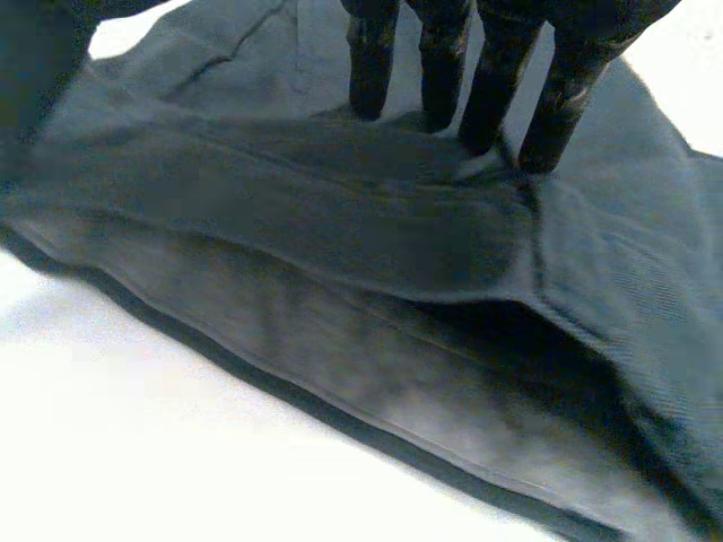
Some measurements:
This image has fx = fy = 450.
**Question:** Does the gap between the lens and the spot at pixel (672, 35) exceed 110 cm?
**Answer:** no

